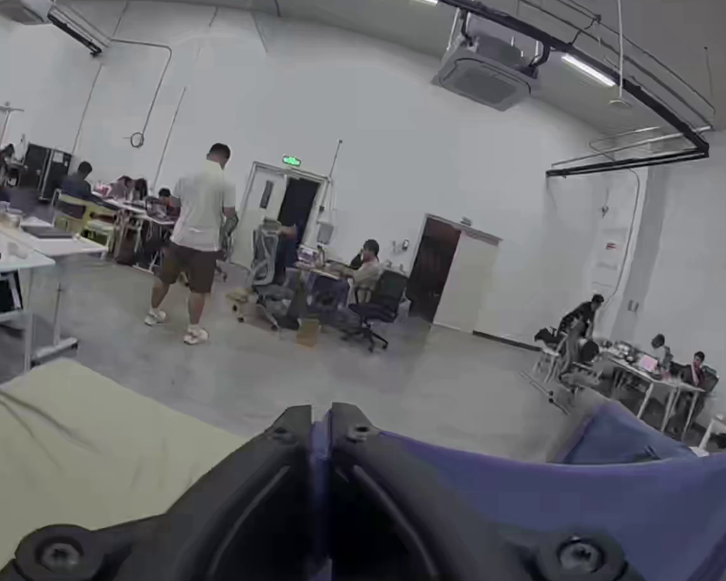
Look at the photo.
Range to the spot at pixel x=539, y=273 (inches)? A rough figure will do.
292 in

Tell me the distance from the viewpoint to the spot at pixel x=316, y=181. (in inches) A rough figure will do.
264 in

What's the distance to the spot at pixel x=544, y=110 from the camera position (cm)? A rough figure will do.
680 cm

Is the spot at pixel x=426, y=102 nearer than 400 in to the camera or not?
Yes

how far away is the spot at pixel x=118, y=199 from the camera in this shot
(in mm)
4625 mm

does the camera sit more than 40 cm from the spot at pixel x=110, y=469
Yes

